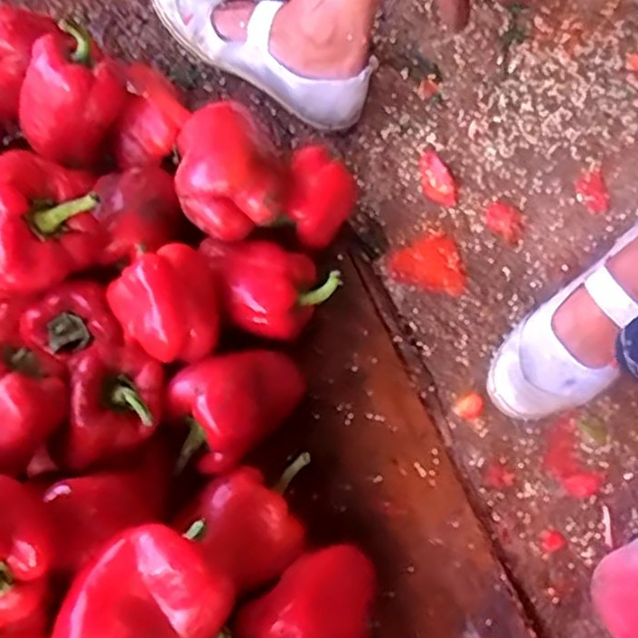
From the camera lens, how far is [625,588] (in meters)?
0.56

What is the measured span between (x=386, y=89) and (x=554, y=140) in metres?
0.18

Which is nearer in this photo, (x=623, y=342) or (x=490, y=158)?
(x=623, y=342)

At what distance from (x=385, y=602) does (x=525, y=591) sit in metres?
0.12

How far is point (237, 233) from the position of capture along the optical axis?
600 millimetres

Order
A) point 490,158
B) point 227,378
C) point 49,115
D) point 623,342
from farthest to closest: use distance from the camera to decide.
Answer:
point 490,158 > point 49,115 > point 227,378 > point 623,342

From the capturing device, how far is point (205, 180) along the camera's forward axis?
0.57 m

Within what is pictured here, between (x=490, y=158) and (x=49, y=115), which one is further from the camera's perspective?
(x=490, y=158)

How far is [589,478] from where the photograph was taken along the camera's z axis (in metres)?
0.64

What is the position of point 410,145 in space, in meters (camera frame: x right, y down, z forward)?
(0.093, -0.176, 0.730)

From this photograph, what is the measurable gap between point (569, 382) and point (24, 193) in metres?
0.47

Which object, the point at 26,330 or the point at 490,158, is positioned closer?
the point at 26,330

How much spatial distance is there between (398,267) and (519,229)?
0.405 ft

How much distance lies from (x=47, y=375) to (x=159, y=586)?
17.5 cm

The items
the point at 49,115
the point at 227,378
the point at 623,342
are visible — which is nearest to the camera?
the point at 623,342

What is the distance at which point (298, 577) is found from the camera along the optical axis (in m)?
0.52

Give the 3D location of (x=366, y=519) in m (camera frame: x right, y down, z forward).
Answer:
(0.041, 0.172, 0.621)

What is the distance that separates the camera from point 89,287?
0.58 m

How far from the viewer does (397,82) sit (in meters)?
0.75

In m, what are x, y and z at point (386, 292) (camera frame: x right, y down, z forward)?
(0.064, -0.025, 0.686)

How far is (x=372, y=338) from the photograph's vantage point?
663 millimetres

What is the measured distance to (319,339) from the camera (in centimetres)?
64.7

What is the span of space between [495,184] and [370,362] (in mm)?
223
